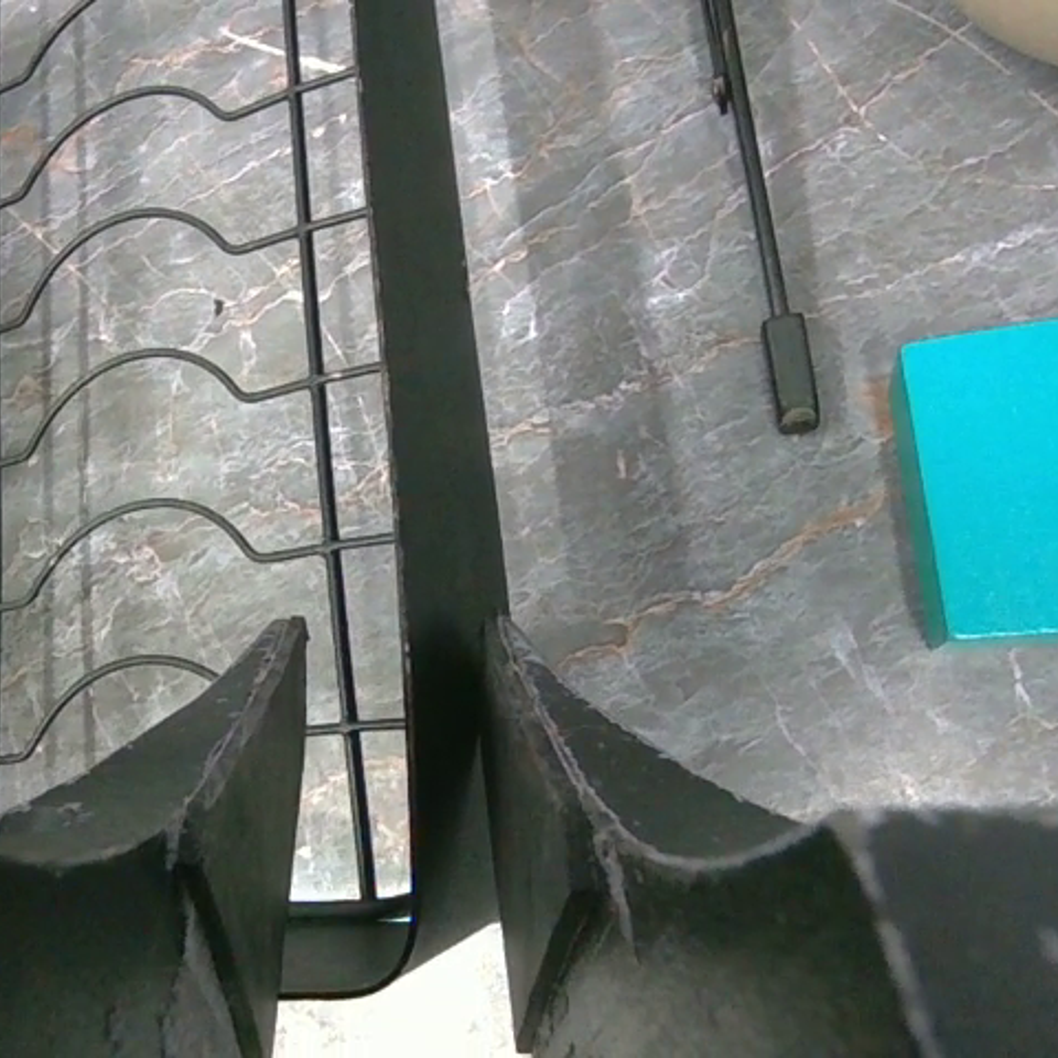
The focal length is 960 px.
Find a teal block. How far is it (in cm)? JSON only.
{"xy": [995, 439], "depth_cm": 14.9}
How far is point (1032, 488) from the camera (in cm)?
14.6
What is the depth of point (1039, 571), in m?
0.144
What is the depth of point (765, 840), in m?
0.067
